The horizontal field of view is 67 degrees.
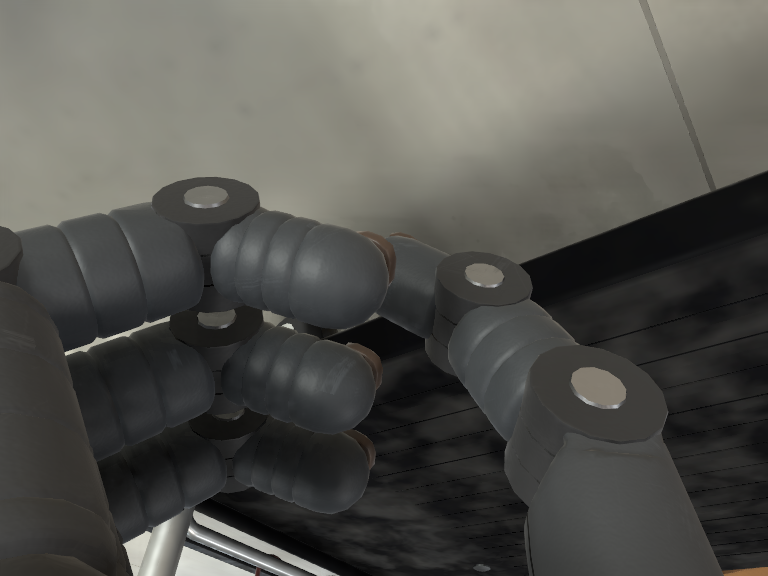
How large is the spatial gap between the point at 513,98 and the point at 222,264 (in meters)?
0.322

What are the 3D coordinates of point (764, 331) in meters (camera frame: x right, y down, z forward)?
(0.186, 0.021, 0.285)

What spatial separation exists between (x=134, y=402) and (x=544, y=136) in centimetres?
34.9

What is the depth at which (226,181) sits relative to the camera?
3.72 inches

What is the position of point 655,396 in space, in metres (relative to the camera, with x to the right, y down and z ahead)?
(0.042, 0.017, 0.091)

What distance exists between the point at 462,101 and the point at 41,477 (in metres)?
0.358

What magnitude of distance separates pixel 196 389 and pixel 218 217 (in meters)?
0.030

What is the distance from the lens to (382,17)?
33.5cm

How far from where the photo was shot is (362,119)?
38.7 centimetres

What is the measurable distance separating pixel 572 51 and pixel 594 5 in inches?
1.07

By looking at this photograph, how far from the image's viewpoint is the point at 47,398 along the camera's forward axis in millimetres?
57

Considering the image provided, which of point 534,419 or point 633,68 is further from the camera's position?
point 633,68

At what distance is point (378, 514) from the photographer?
0.517 metres

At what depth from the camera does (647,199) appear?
41.7 cm

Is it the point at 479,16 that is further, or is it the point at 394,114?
the point at 394,114

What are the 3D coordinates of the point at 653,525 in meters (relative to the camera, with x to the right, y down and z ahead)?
(0.033, 0.029, 0.071)

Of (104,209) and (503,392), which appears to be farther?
(104,209)

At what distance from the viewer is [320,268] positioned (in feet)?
0.266

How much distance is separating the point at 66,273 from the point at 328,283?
33 millimetres

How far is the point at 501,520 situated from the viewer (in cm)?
50.3

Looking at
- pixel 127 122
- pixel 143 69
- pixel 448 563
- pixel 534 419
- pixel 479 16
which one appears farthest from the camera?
pixel 448 563

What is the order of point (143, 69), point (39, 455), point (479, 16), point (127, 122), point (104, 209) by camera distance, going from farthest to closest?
1. point (104, 209)
2. point (127, 122)
3. point (143, 69)
4. point (479, 16)
5. point (39, 455)

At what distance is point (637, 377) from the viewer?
9.4 centimetres
